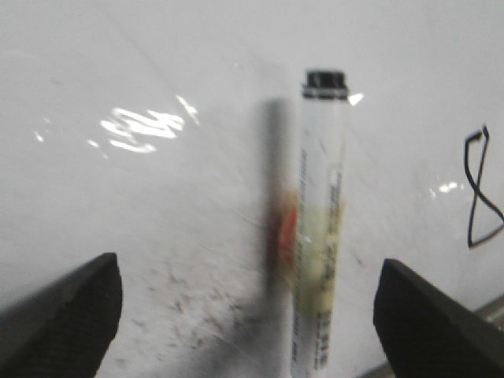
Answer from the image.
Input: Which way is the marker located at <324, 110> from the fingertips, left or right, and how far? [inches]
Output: 0.9 inches right
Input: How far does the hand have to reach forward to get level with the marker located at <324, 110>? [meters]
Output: around 0.026 meters
